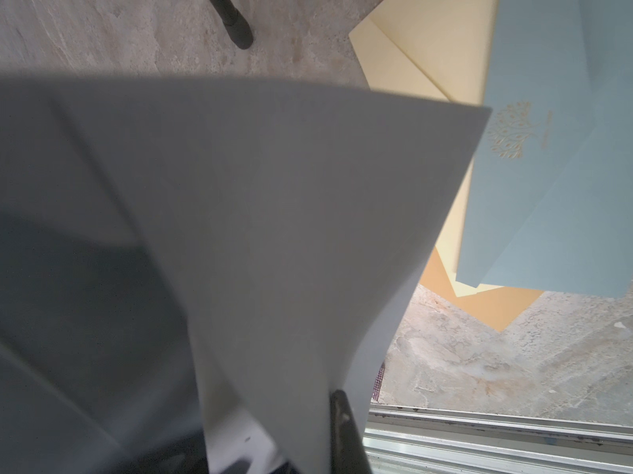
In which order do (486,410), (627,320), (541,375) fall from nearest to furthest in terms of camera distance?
(627,320) → (541,375) → (486,410)

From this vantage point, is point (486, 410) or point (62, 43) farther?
point (62, 43)

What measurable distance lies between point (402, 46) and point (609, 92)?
128 millimetres

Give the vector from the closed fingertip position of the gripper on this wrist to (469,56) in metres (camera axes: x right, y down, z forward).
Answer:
(0.098, -0.167, 0.087)

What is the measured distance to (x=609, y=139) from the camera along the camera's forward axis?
0.162 m

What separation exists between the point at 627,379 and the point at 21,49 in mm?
789

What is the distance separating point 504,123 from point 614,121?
57mm

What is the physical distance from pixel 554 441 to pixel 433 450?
13.9 cm

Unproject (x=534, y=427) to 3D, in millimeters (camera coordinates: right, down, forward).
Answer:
(228, 185, 259)

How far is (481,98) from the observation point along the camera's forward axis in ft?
0.605

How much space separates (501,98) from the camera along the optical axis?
0.589 feet

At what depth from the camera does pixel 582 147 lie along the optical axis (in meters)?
0.169

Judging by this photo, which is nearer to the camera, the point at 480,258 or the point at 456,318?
the point at 480,258

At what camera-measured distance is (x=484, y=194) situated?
204 mm

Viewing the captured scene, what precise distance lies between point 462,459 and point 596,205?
315 millimetres

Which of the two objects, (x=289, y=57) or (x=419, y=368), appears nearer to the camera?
(x=289, y=57)

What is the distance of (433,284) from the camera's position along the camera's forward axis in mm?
252

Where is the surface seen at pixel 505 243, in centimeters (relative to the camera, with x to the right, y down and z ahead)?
(15.3, 0.6, 20.9)

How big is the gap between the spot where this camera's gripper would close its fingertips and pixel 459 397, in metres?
0.277

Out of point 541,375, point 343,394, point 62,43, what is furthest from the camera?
point 62,43

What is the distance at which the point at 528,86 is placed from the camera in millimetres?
171

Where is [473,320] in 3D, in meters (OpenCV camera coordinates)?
(0.152, 0.076, 0.246)

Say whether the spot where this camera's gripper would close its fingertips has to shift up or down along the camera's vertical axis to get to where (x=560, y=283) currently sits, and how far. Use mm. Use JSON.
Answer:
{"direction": "up", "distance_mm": 21}

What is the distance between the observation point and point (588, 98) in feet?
0.527

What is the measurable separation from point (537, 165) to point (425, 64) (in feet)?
0.339

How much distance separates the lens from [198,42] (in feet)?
0.897

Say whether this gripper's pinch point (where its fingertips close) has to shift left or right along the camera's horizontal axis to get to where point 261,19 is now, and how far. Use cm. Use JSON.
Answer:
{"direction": "left", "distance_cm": 5.0}
